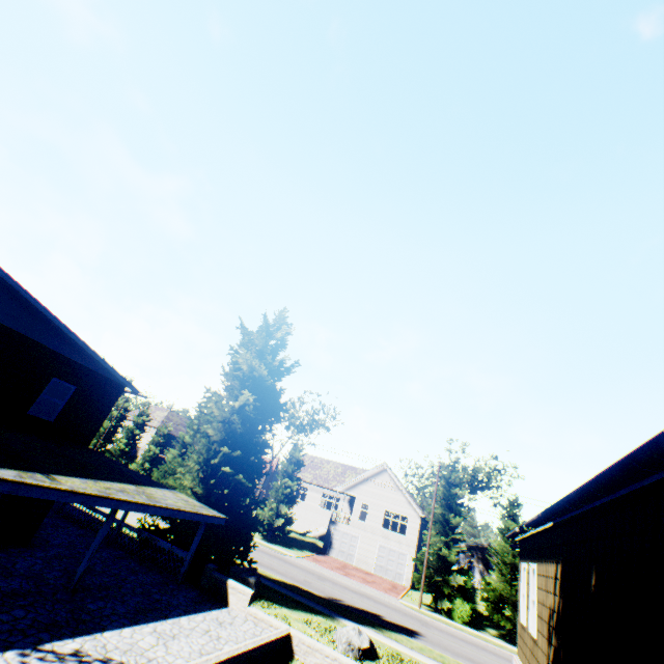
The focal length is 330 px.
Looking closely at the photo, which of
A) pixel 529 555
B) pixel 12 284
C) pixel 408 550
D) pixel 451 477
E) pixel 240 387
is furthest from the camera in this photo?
pixel 408 550

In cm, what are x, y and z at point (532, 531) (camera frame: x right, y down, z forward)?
(543, 540, 898)

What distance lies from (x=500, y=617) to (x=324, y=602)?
17144 mm

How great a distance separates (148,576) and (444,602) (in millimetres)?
24669

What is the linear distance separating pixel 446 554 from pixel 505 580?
4872 mm

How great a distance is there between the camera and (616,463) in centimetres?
326

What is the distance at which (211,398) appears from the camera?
19109 millimetres

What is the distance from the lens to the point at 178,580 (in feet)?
49.1

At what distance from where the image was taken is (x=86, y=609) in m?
10.1

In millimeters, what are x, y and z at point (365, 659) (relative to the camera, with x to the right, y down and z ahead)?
(1391, 13503, 13695)

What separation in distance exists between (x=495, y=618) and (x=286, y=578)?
691 inches

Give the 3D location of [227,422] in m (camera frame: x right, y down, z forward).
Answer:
(-5.87, 5.11, 18.70)

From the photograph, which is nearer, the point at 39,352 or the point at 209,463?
the point at 39,352

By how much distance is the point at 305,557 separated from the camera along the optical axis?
111 ft

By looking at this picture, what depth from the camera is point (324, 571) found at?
29.8 m

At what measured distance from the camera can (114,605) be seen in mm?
10977

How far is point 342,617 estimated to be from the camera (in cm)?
1775

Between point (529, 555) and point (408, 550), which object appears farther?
point (408, 550)

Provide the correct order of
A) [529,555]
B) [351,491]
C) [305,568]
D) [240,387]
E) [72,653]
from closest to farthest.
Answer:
[72,653] < [529,555] < [240,387] < [305,568] < [351,491]

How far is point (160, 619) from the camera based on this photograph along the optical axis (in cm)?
1105

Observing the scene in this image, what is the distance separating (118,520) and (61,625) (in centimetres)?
986

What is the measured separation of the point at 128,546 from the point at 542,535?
60.9 feet

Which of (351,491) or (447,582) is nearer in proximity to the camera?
(447,582)
